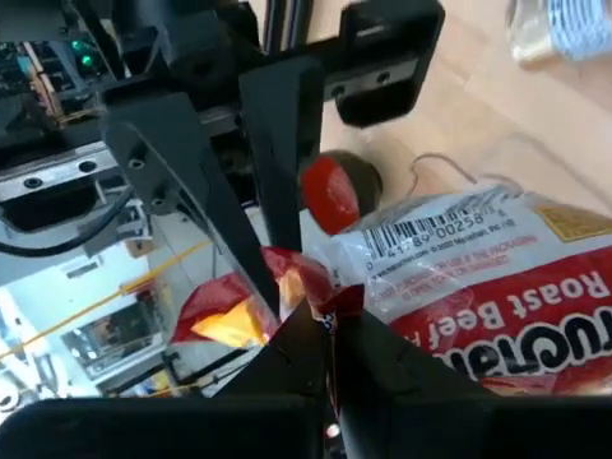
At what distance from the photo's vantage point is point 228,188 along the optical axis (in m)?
0.13

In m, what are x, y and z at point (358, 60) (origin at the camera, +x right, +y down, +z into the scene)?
(0.020, -0.065, 0.162)

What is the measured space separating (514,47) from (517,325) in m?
0.26

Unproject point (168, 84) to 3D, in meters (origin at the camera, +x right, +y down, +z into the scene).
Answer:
(-0.048, -0.051, 0.143)

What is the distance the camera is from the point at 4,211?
154 millimetres

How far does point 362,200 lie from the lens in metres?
0.47

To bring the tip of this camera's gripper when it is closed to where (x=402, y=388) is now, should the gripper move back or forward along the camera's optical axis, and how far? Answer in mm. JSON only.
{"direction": "back", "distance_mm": 49}

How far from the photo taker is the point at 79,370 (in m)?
3.90

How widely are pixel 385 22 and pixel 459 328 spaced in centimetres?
10.8

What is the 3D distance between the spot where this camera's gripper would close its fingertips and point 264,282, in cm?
2.1

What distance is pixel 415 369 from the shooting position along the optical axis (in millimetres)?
66

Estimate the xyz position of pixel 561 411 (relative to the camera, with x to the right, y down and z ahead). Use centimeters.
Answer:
(2.2, 1.6, 3.6)

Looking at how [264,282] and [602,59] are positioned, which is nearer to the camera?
[264,282]

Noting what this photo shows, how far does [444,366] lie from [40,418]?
56mm

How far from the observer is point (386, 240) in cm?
12.5

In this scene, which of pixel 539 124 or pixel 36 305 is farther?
pixel 36 305

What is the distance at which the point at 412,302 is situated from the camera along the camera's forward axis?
111 mm

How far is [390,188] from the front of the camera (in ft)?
1.71

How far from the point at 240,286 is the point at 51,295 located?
14.954 ft

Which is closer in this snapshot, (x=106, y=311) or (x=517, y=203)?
(x=517, y=203)

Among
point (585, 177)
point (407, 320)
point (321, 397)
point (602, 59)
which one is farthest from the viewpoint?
point (585, 177)

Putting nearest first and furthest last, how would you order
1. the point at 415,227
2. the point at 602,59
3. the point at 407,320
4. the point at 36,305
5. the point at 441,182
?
1. the point at 407,320
2. the point at 415,227
3. the point at 602,59
4. the point at 441,182
5. the point at 36,305

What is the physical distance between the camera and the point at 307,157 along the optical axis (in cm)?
16.8

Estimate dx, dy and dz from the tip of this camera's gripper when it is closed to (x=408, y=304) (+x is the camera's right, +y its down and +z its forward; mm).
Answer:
(23, -1, 1)

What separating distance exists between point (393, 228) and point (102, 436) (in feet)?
0.34

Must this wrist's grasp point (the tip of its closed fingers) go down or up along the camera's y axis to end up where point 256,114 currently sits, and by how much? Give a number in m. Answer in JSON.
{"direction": "up", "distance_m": 0.057}

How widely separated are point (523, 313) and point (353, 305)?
48mm
